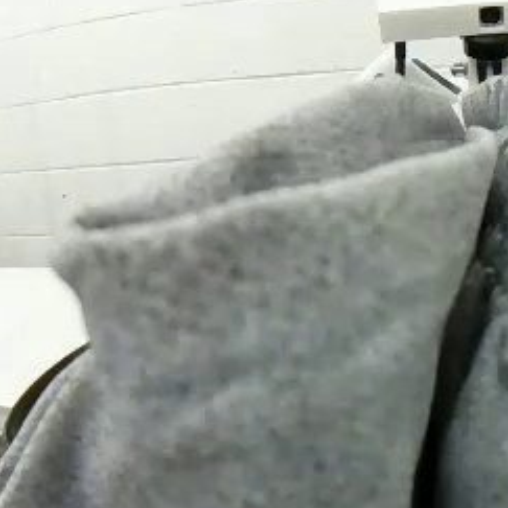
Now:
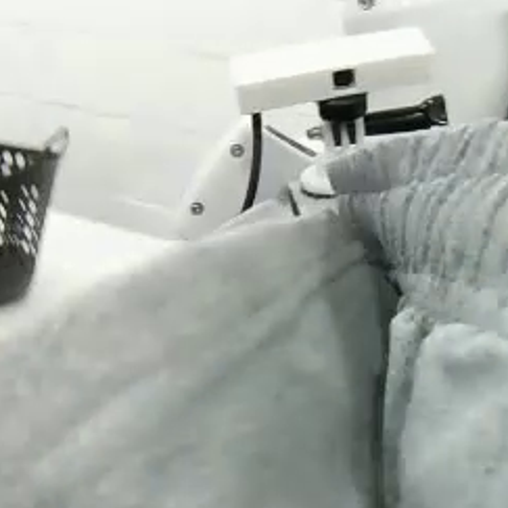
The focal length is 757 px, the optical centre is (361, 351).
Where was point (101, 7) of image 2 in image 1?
[140, 61]
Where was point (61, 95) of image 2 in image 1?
[128, 154]
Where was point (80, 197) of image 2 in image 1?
hidden
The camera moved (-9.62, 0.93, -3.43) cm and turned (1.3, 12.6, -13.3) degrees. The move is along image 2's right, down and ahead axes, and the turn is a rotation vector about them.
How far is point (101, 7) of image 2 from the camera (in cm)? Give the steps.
Same point in image 1: (140, 61)
Lens distortion: too large to triangulate
Depth by eye ≈ 156.7 cm
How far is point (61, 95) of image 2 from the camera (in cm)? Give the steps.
Same point in image 1: (128, 154)
Lens distortion: too large to triangulate
Depth by eye ≈ 164.2 cm
